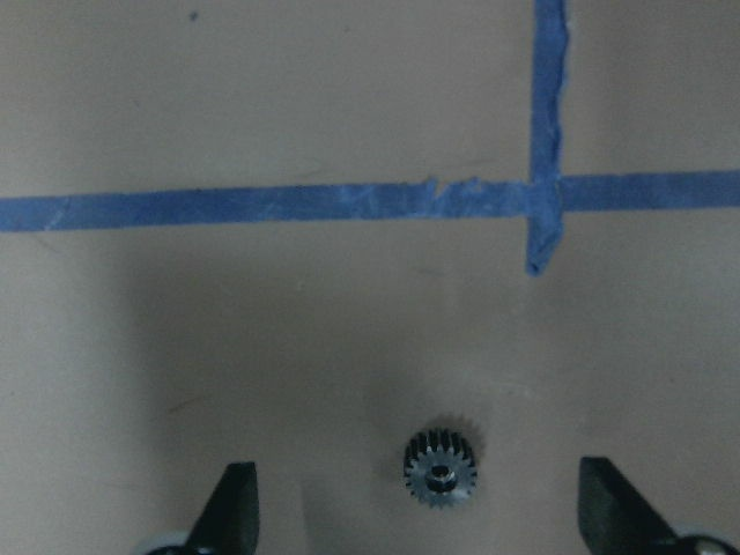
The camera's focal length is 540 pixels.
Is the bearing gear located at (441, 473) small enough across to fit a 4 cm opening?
Yes.
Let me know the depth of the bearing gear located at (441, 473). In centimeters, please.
~16.5 cm.
